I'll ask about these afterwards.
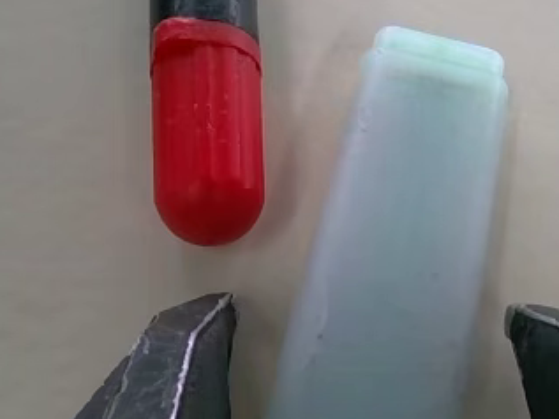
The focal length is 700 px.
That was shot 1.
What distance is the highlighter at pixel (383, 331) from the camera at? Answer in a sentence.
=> The estimated depth of the highlighter at pixel (383, 331) from the camera is 0.094 m.
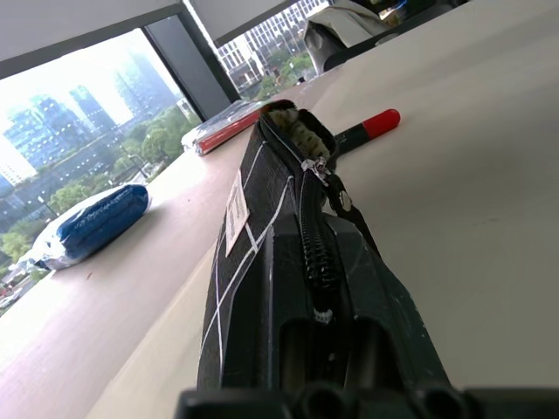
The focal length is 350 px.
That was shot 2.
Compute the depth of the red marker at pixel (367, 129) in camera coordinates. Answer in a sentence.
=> The estimated depth of the red marker at pixel (367, 129) from the camera is 0.304 m.
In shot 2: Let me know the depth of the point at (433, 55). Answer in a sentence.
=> The point at (433, 55) has a depth from the camera of 0.405 m.
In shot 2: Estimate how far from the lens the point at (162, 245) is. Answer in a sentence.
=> The camera is separated from the point at (162, 245) by 0.371 m.
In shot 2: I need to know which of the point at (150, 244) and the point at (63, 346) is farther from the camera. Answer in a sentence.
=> Given the point at (150, 244) and the point at (63, 346), the farther one from the lens is the point at (150, 244).
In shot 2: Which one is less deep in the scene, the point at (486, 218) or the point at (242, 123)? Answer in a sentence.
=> Comparing the point at (486, 218) with the point at (242, 123), the nearer to the camera is the point at (486, 218).
